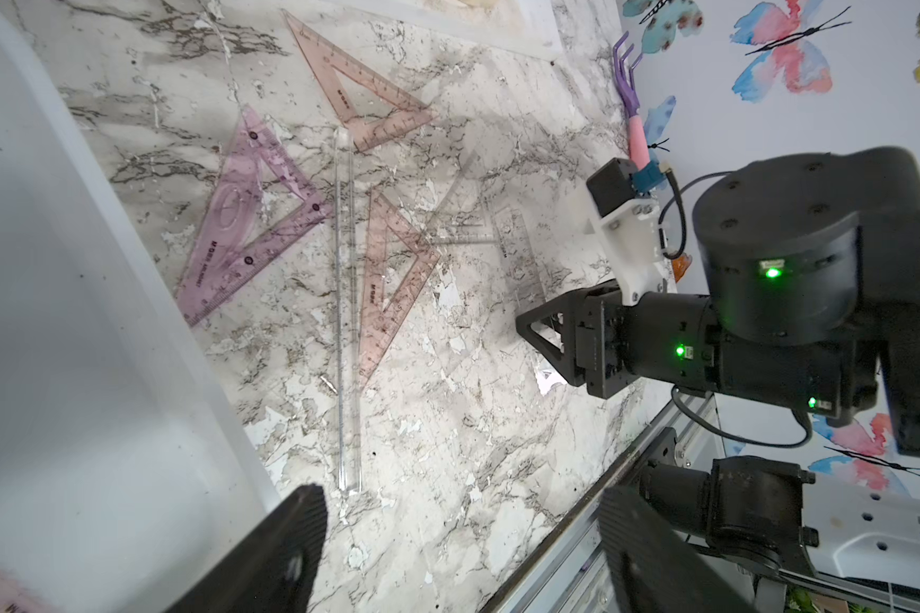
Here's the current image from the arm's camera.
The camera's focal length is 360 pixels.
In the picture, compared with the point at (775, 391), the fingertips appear lower.
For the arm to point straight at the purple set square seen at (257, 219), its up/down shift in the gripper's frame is 36 mm up.
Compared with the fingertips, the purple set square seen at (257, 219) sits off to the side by 115 mm to the left.
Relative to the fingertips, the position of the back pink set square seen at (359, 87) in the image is higher.
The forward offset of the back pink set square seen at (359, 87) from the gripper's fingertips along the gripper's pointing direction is 228 mm.
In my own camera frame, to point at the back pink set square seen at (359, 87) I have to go up.
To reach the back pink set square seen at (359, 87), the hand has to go left.
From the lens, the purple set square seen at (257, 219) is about 201 mm away.
